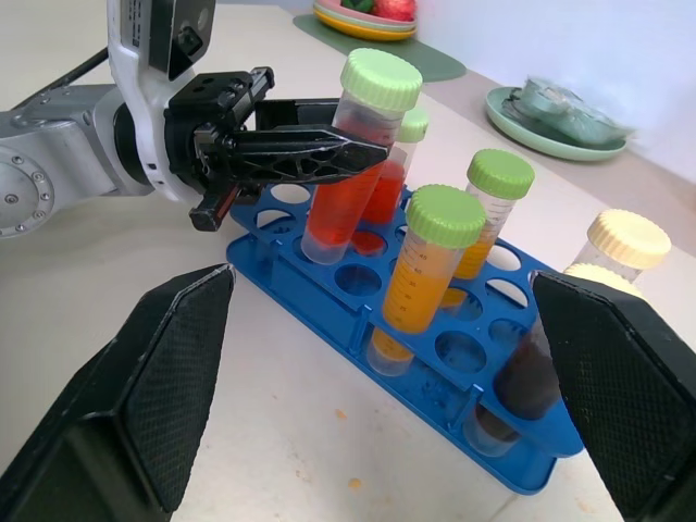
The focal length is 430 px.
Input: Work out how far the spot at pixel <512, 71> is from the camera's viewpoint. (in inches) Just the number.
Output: 27.4
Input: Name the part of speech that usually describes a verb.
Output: An adverb
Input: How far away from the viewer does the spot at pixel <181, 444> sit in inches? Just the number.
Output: 2.8
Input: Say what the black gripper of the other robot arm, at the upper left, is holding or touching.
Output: A tube of red liquid
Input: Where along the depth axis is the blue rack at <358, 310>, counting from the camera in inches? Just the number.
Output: 9.3
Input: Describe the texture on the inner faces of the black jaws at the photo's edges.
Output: They have a fine, grid-like mesh texture.
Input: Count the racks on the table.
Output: One rack
